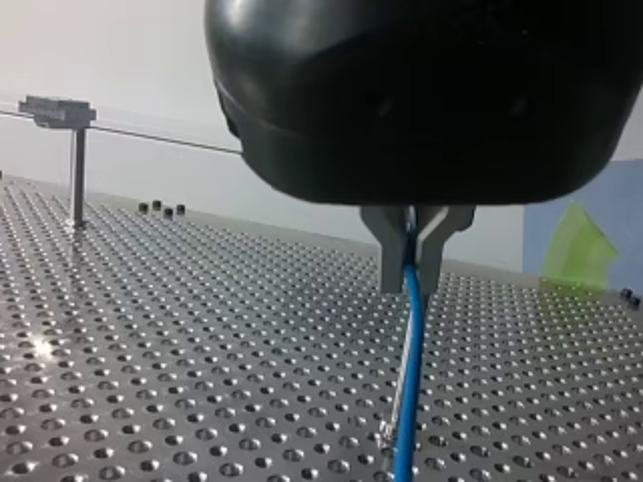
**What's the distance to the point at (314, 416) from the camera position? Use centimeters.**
30.4 centimeters

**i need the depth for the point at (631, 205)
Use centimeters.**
94.0 centimeters

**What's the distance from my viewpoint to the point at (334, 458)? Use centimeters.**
26.2 centimeters

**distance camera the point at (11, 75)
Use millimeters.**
1543 millimeters

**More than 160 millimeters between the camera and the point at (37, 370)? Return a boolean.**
true

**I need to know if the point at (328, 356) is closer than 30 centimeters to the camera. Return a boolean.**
false

